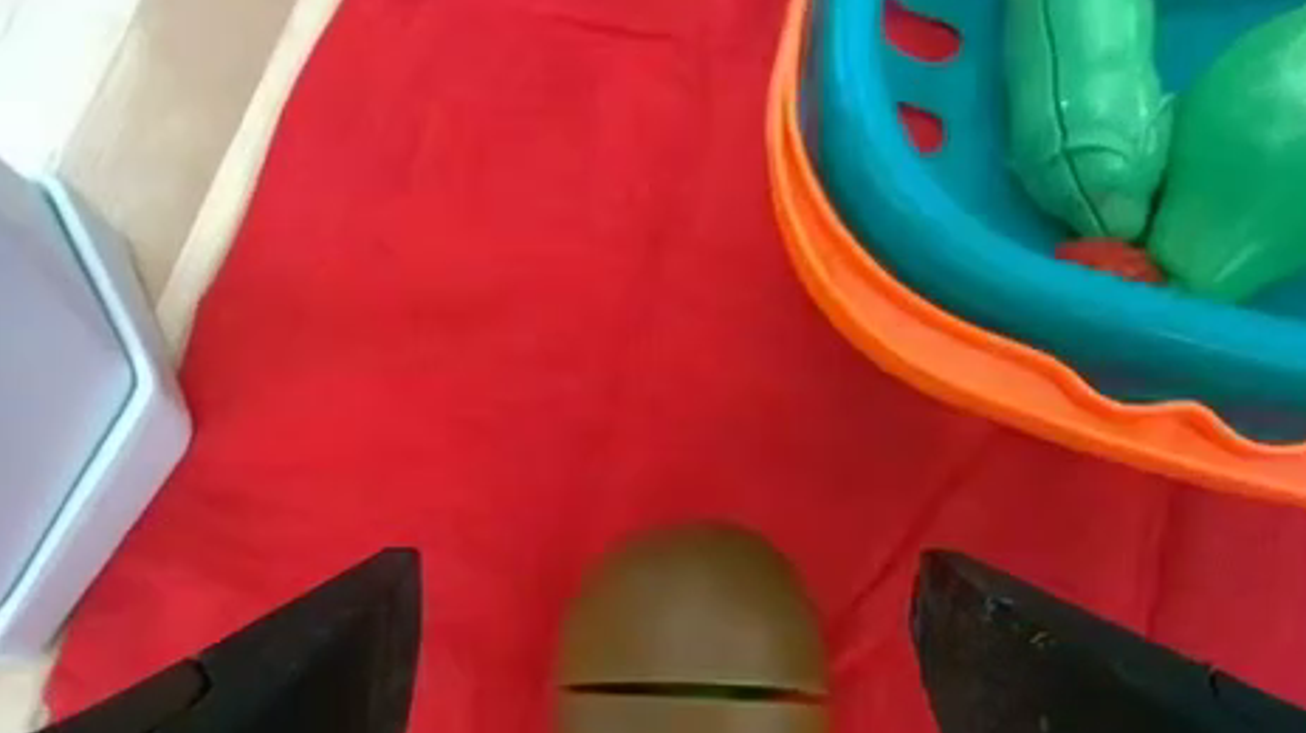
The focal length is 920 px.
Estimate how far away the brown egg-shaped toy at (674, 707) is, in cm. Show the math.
True size ~ 4.4 cm
Edges: (559, 707), (822, 707)
Size in pixels = 822 - 559 = 263 px
Distance = focal length * true size / size in pixels = 920 * 4.4 / 263 = 15.4 cm
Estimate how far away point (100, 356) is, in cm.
19.3
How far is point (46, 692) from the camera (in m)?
0.20
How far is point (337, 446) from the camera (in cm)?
20.8
